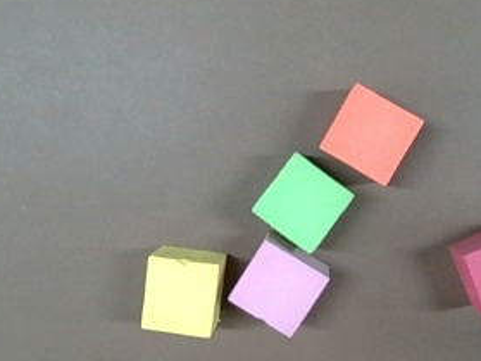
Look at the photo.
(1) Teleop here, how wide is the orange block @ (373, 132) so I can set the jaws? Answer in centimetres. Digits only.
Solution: 6.0
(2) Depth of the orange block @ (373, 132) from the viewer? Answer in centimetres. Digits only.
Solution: 52.9
